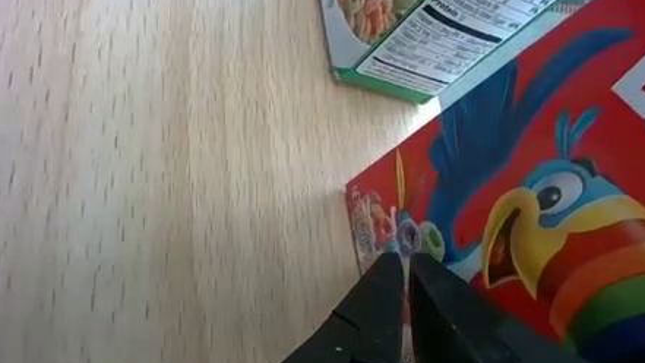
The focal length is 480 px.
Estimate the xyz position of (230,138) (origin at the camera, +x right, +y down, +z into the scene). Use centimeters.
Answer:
(-2.4, -1.1, 13.0)

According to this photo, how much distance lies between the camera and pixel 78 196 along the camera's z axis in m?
0.105

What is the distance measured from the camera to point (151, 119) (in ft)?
0.398

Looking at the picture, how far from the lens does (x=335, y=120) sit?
0.498 ft

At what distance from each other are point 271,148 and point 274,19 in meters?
0.048

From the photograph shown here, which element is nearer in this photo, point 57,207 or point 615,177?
point 615,177

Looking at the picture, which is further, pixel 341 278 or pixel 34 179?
pixel 341 278

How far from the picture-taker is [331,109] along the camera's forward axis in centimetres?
15.3

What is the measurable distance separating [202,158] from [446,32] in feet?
0.251

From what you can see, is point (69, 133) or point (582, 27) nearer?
point (582, 27)

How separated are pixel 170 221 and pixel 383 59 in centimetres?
7.9

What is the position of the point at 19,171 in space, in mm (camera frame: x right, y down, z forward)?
(-61, -2, 102)

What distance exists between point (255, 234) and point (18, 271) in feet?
0.161

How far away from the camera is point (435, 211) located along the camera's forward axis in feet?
0.352

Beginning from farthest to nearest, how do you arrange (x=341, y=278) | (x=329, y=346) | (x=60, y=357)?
(x=341, y=278) > (x=60, y=357) > (x=329, y=346)

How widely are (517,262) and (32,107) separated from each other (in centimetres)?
10.6

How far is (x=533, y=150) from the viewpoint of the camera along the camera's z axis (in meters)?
0.086

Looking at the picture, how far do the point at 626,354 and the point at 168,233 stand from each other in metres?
0.094

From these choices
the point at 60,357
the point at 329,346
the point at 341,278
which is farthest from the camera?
the point at 341,278

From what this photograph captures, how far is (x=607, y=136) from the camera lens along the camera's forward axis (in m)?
0.074

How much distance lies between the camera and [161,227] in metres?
0.111

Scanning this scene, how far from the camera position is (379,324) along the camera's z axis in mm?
70

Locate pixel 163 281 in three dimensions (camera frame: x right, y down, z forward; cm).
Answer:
(-3.4, 2.2, 10.6)
